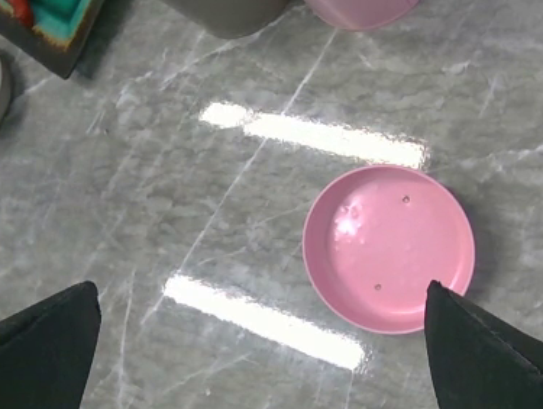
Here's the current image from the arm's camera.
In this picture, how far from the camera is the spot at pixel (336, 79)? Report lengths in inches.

16.7 in

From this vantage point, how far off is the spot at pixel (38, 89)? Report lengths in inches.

22.1 in

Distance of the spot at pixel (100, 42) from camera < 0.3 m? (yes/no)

no

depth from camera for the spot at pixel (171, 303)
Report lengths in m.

0.473 m

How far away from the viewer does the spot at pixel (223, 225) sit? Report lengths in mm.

456 mm

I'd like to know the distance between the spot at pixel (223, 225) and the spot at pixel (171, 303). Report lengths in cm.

8.2 cm

